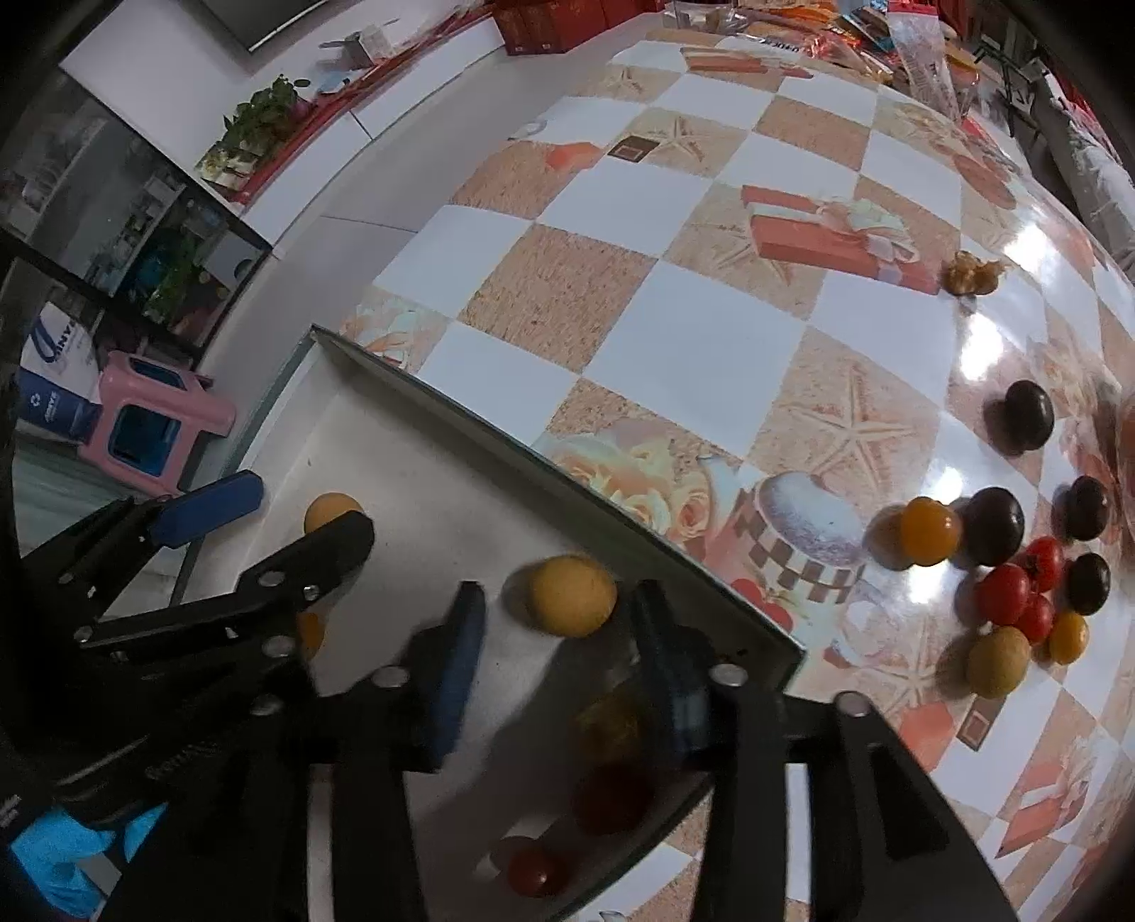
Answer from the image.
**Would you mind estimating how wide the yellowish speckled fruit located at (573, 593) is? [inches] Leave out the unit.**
1.0

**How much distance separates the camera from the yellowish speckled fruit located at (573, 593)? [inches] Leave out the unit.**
4.6

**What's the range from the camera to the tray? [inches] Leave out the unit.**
6.1

